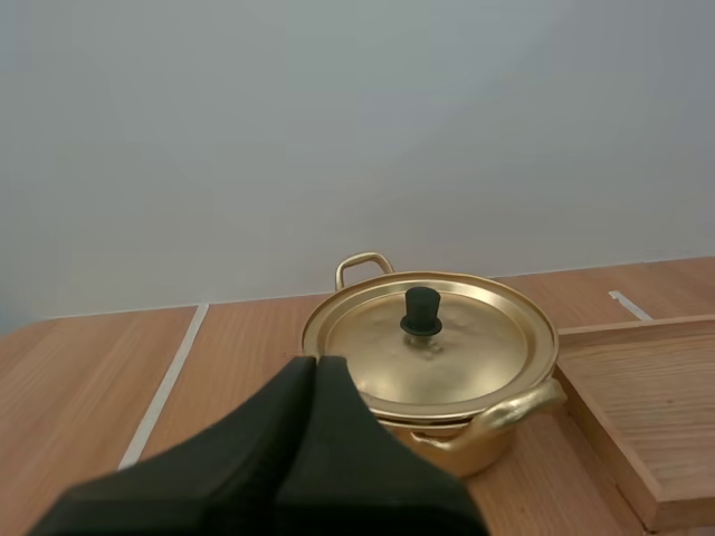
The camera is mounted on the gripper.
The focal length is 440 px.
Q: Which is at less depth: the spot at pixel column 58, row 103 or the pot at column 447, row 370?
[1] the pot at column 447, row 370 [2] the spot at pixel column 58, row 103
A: 1
